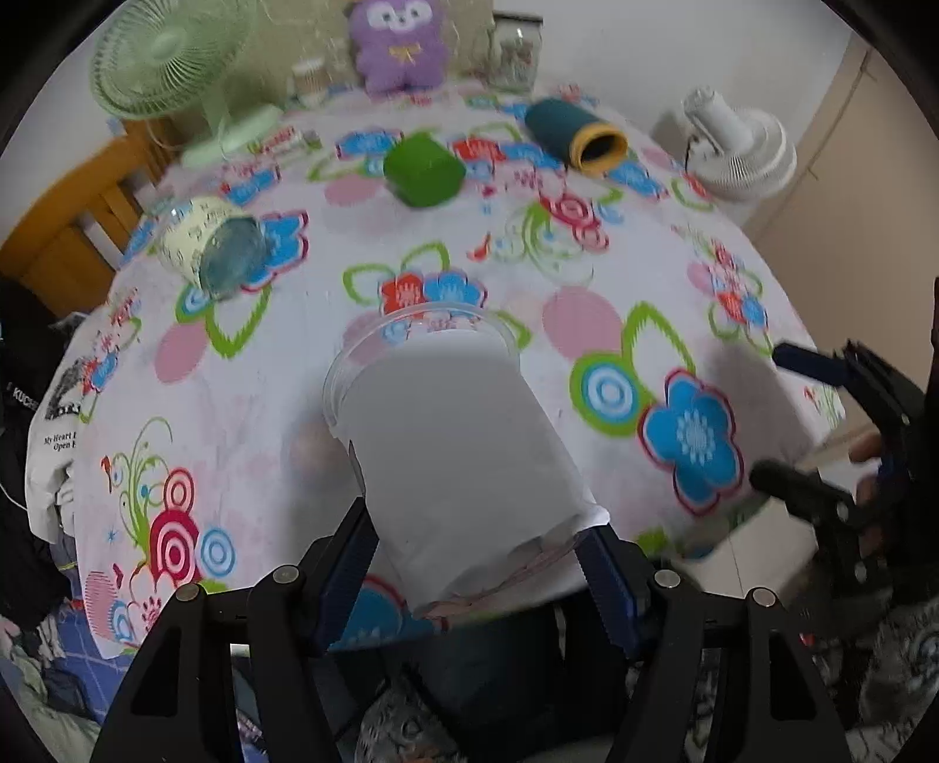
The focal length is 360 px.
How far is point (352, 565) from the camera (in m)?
0.09
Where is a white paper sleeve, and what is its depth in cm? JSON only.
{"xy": [446, 446], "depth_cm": 8.6}
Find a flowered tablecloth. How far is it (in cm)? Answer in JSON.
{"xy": [586, 282], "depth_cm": 23.6}
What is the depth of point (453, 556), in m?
0.07
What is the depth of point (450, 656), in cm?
30.6
